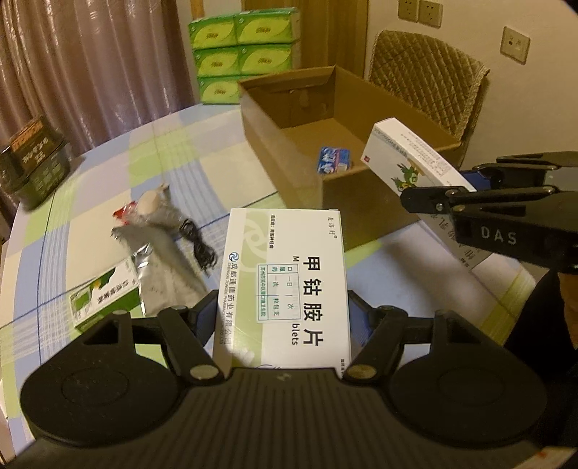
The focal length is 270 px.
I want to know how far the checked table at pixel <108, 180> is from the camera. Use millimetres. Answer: 462 mm
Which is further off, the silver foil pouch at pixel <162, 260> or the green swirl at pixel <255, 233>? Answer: the silver foil pouch
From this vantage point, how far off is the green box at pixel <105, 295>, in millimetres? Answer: 263 mm
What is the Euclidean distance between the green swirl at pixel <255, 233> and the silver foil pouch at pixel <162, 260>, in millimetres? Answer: 164 mm
